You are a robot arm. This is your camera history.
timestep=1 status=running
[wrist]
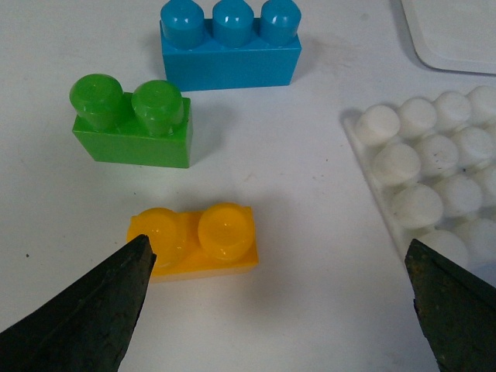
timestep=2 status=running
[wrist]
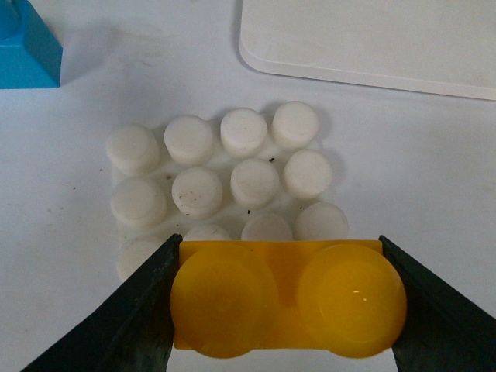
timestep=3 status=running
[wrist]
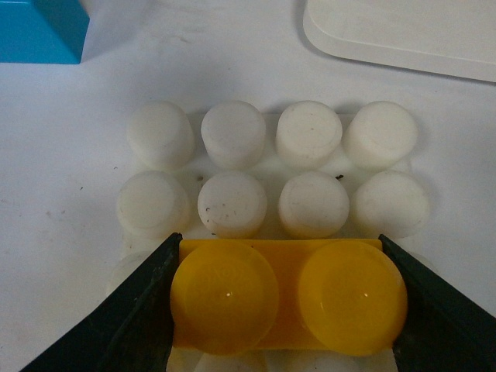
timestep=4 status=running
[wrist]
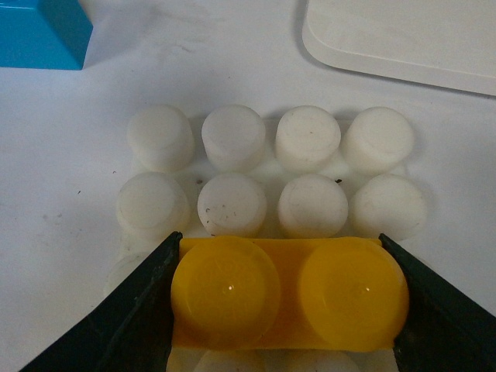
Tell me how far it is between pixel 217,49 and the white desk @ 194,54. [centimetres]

1.2 cm

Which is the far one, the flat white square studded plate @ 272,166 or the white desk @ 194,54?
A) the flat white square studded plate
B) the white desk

B

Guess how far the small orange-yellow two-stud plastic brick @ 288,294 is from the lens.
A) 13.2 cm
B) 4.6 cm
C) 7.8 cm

C

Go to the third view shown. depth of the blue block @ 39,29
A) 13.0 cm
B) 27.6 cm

A

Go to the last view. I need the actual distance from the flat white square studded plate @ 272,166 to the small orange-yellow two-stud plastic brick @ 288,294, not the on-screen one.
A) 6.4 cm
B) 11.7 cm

A

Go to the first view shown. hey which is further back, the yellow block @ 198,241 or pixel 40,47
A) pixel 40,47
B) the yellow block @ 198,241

A

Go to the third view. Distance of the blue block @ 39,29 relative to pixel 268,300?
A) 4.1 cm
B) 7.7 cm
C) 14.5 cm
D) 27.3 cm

C

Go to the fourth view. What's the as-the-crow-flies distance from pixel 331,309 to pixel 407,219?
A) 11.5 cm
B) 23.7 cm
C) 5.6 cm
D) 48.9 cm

C

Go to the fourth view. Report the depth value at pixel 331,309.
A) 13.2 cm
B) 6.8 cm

B

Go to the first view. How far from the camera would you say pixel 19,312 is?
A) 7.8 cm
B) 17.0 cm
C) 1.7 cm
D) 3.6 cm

B

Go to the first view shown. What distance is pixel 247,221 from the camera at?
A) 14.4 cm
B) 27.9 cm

A

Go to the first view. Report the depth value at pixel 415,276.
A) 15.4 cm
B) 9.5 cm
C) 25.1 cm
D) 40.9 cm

B

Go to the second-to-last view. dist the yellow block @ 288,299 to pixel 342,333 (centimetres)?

1.7 cm

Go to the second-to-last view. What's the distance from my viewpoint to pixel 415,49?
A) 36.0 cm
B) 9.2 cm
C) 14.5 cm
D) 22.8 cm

C

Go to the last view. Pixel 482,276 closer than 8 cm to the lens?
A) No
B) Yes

A

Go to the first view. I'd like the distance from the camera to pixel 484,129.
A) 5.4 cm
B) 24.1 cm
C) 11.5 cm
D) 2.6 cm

B

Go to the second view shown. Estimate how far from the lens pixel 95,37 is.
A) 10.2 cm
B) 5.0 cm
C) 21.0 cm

C

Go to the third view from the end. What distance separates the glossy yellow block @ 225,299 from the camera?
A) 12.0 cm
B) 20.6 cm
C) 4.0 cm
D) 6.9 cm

D

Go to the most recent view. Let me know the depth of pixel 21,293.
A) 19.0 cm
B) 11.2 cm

B

